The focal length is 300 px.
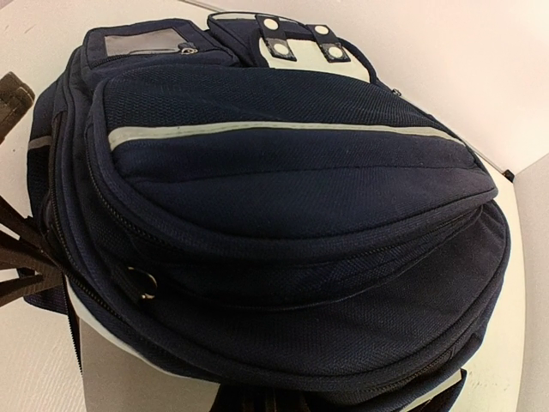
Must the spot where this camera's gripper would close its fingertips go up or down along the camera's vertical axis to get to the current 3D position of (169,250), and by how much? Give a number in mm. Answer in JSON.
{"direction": "up", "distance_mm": 38}

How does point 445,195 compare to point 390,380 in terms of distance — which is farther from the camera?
point 445,195

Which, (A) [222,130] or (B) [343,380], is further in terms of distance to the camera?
(A) [222,130]

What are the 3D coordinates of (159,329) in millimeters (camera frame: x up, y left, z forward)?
(-37, 33, 80)

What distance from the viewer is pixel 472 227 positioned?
0.430ft

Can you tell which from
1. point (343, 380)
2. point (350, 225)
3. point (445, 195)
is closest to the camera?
point (343, 380)

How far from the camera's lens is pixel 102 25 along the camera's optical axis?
1.130 ft

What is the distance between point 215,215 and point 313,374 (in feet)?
0.182

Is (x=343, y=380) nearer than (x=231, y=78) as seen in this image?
Yes

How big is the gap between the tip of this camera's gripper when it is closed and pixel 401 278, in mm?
56

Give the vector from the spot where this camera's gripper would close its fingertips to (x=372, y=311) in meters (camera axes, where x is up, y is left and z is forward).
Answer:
(0.015, -0.034, 0.000)

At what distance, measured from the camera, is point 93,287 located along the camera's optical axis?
8.5 cm

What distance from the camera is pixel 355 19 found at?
41.0 cm

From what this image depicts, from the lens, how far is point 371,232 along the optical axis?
9.8 centimetres

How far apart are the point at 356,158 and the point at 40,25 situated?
1.740ft

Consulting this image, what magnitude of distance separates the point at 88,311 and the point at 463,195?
0.172 m

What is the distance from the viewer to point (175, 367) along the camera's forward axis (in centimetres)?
8.1

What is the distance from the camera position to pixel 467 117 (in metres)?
0.474

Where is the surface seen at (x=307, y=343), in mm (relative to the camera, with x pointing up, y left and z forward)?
(-42, -12, 83)

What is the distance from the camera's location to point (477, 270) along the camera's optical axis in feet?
0.382

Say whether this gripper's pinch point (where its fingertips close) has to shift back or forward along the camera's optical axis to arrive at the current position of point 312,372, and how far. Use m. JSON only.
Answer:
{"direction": "back", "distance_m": 0.020}

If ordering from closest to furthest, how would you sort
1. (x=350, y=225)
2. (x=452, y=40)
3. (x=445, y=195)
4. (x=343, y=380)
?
(x=343, y=380) < (x=350, y=225) < (x=445, y=195) < (x=452, y=40)

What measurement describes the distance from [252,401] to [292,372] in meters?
0.015

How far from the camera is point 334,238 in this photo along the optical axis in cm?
9.4

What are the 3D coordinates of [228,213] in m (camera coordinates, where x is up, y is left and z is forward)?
(-0.002, 0.012, 0.092)

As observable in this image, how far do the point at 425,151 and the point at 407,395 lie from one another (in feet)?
0.365
